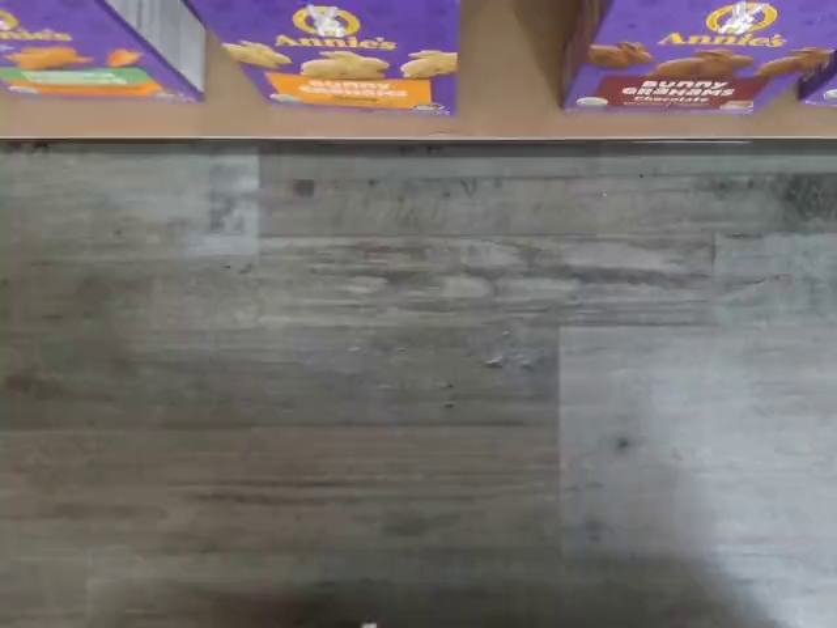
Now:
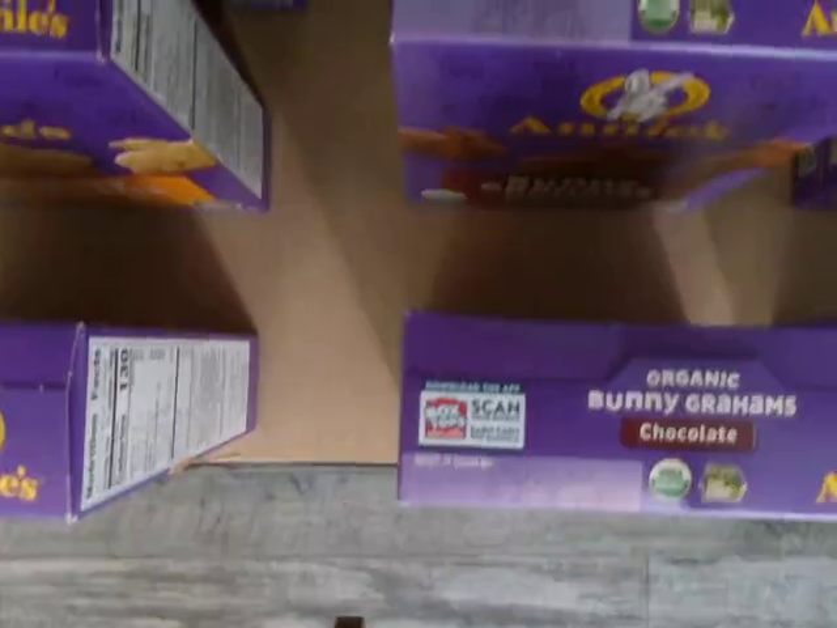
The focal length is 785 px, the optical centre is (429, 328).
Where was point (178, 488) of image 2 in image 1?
[384, 188]
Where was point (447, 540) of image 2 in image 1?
[571, 224]
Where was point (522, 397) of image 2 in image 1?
out of view
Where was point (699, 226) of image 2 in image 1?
out of view
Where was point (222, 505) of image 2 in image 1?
[414, 200]
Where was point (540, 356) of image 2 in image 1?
out of view
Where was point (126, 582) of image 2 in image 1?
[349, 252]
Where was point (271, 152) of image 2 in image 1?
out of view
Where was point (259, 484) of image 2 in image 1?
[439, 186]
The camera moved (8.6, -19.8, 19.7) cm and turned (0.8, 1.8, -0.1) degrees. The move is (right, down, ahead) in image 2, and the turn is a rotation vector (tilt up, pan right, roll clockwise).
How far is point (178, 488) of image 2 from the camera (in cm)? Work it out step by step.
In image 1: (384, 188)
Lens distortion: small
Corrected for the turn = (384, 188) rotated by (-0.8, -1.8, 0.1) degrees = (360, 199)
Shift in y = 199 − 488 = -289 px
Pixels from centre = 199 − 328 = -129 px
Depth = (focal length × move down − pixels from centre × move ahead) / shift = (785 × (-19.8) − (-129) × 19.7) / (-289) = (-15543 − (-2541.3)) / (-289) = -13001.7 / (-289) = 45.0 cm
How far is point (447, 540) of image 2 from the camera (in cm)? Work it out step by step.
In image 1: (571, 224)
Lens distortion: small
Corrected for the turn = (571, 224) rotated by (-0.8, -1.8, 0.1) degrees = (546, 236)
Shift in y = 236 − 540 = -304 px
Pixels from centre = 236 − 328 = -92 px
Depth = (focal length × move down − pixels from centre × move ahead) / shift = (785 × (-19.8) − (-92) × 19.7) / (-304) = (-15543 − (-1812.4)) / (-304) = -13730.6 / (-304) = 45.2 cm
